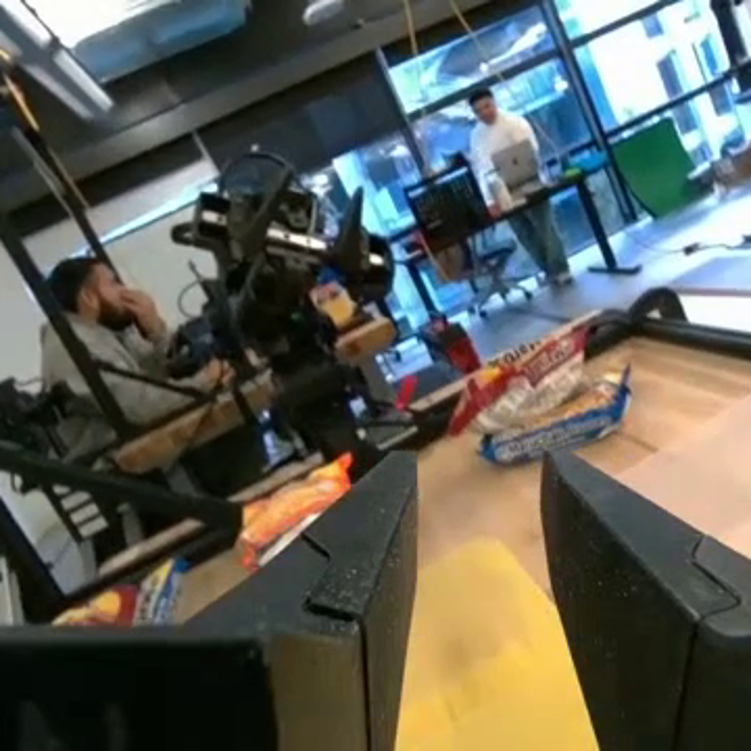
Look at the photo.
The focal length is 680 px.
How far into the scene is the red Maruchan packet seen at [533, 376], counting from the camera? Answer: Around 60.7 cm
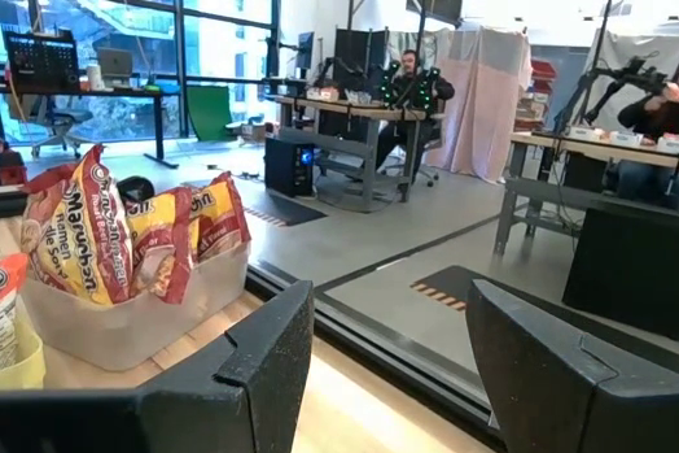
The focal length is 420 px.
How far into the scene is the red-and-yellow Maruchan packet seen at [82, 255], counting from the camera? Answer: Around 32.0 cm
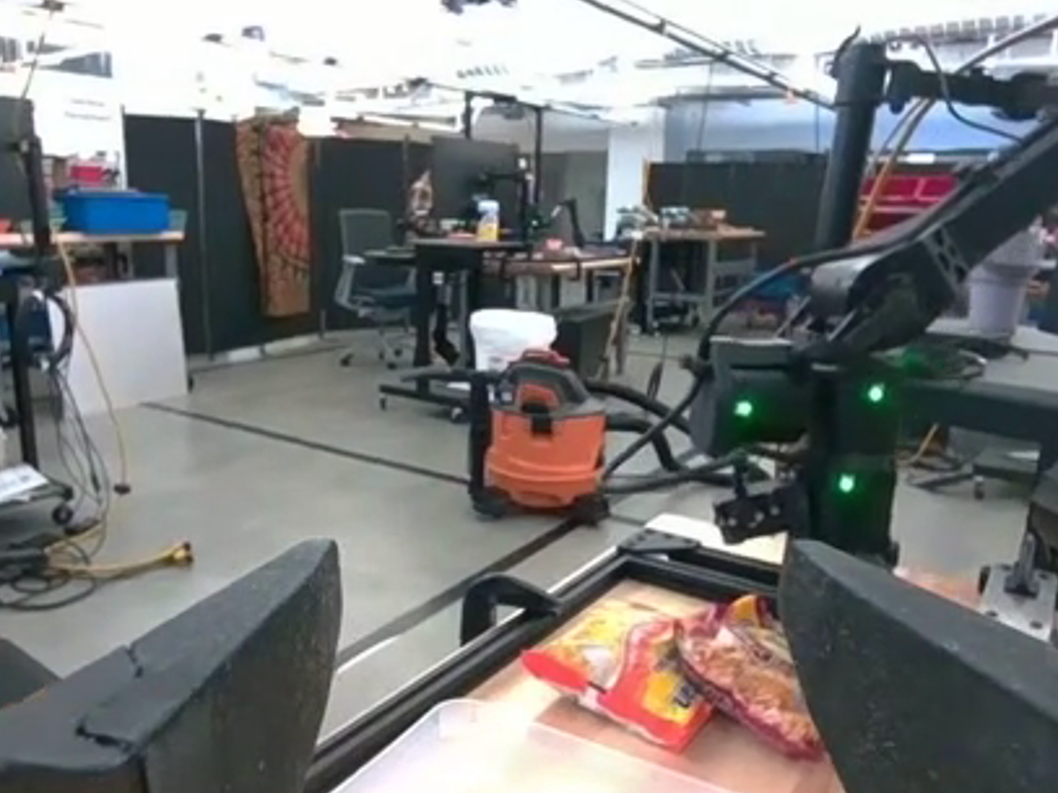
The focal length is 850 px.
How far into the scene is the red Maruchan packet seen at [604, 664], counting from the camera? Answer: Around 56.2 cm
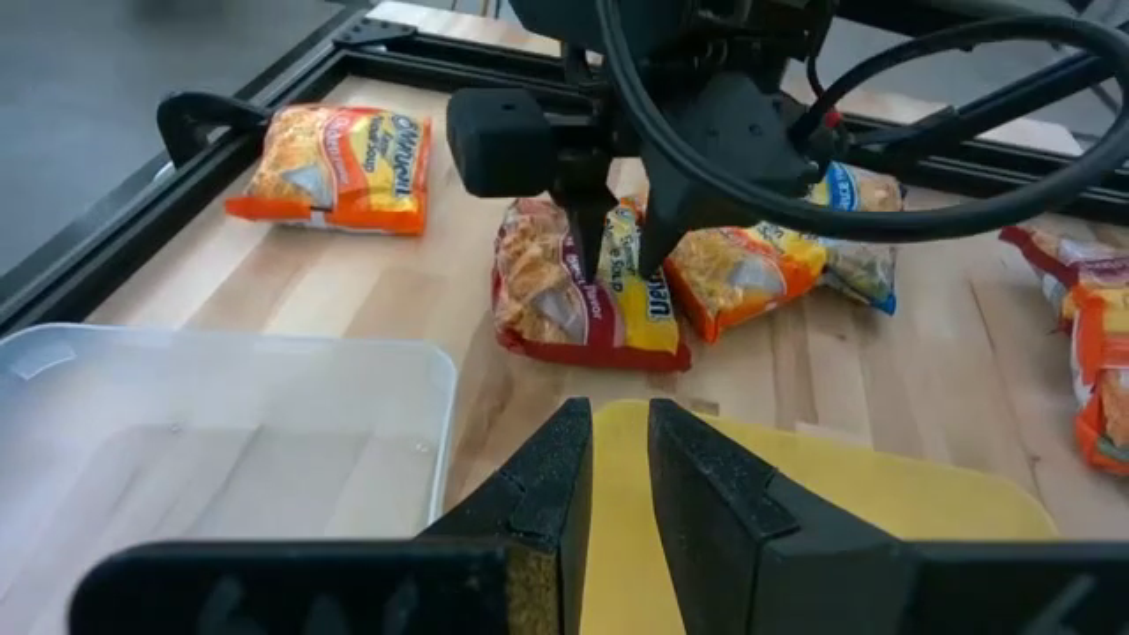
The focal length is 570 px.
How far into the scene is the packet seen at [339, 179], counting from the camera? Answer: Around 37.3 cm
